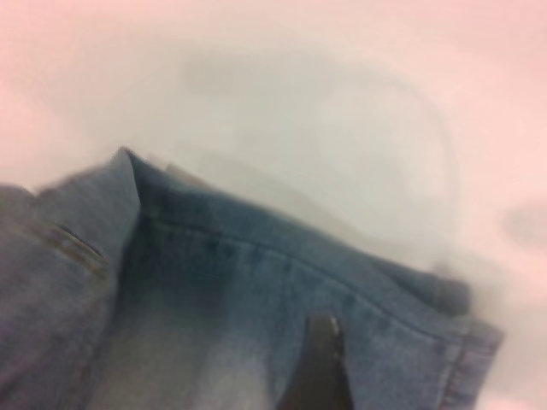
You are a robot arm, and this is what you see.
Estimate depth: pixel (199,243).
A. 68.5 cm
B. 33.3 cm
B.
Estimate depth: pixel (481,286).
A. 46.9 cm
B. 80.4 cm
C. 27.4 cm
C.
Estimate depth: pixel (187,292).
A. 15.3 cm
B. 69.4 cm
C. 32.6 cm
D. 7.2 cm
C.
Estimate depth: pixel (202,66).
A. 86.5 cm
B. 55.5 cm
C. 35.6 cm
C.
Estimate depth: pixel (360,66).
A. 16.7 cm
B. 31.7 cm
B.
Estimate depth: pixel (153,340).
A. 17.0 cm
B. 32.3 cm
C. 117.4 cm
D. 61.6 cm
B.
